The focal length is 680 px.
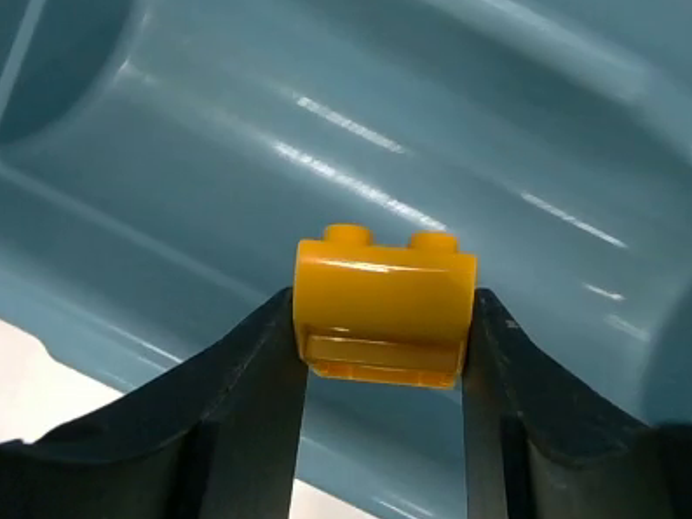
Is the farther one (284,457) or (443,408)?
(443,408)

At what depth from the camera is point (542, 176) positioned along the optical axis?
0.245 metres

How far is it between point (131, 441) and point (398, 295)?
5.5 cm

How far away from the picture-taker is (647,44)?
9.07 inches

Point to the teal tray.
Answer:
(586,7)

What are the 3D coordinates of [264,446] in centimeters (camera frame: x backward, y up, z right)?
(-10.5, -2.8, -1.2)

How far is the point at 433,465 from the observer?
0.191m

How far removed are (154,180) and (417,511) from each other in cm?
14.7

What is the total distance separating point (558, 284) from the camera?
0.253 meters

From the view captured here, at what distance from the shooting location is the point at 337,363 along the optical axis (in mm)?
123

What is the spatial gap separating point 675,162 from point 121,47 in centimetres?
19.9

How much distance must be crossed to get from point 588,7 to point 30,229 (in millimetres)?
196

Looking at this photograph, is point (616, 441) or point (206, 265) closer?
point (616, 441)

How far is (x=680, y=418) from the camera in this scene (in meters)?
0.223

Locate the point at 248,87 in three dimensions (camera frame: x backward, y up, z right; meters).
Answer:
(-0.256, 0.064, -0.036)

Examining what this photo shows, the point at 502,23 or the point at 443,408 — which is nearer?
the point at 502,23

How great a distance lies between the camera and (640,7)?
9.01 inches

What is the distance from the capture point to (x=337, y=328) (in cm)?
11.9
